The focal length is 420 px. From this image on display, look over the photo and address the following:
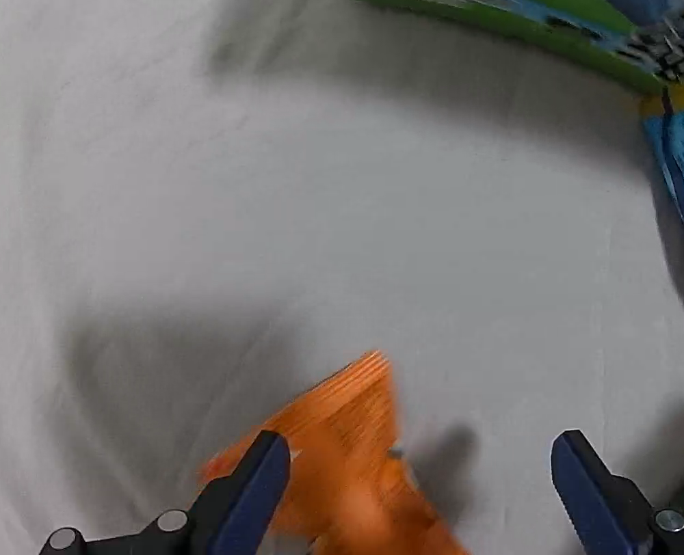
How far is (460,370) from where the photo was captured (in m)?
0.174

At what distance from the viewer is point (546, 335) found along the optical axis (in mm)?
172

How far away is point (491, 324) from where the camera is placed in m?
0.174

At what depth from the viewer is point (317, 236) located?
18.1 centimetres

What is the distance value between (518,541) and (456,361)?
0.102 metres

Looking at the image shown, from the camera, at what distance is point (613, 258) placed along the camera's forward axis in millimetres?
171

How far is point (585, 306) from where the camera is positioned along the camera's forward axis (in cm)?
17.1

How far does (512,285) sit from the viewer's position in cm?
17.4

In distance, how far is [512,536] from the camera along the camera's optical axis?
0.543 feet

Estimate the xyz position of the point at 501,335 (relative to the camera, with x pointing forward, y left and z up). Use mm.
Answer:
(173, -69, -25)

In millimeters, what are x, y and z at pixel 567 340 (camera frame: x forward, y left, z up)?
(171, -102, -28)

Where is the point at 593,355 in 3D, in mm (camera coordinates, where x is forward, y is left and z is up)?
(169, -117, -36)

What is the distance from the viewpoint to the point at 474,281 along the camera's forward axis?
0.175m

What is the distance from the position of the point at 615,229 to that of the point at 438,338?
0.339 ft
